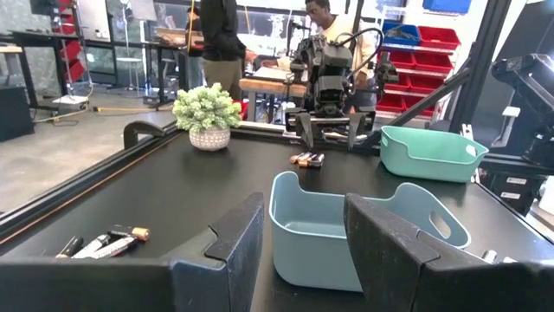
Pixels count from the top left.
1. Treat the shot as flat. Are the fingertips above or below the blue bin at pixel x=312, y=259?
The fingertips appear above the blue bin at pixel x=312, y=259 in the shot.
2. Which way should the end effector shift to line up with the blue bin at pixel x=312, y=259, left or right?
Right, no doubt.
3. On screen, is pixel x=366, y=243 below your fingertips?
Yes.
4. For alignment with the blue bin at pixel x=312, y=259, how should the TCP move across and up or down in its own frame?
Move 2.6 cm to the right and 15.4 cm down.
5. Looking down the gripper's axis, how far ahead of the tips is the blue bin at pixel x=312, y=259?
Still 15.6 cm.
